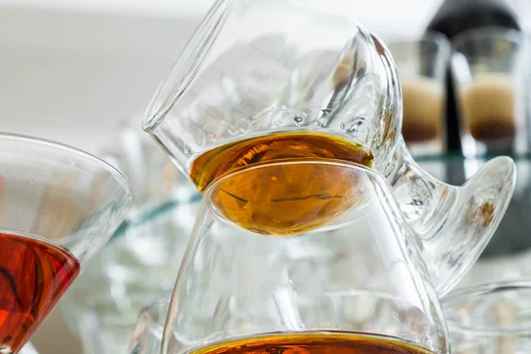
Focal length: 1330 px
camera to the whiskey glass at (313, 113) distance pls
Answer in centimetres.
The depth of the whiskey glass at (313, 113) is 43.7 centimetres.
Distance of the glass rim at (294, 162) from the lens (centimetres)?
Relative to the camera, the glass rim at (294, 162) sits at a depth of 40.6 centimetres.
Need depth of point (214, 53) from the camera. Answer in centimetres.
The camera sees point (214, 53) at a depth of 44.5 centimetres.
Say the depth of point (18, 289). Answer in centimetres.
Measured from the camera, point (18, 289) is 45.3 centimetres away.
